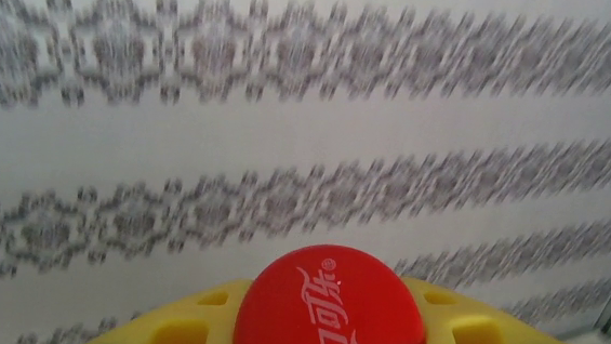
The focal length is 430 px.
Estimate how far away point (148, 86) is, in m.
0.286
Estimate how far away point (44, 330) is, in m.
0.344
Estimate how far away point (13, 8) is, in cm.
23.8
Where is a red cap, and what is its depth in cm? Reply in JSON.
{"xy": [329, 332], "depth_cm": 6.5}
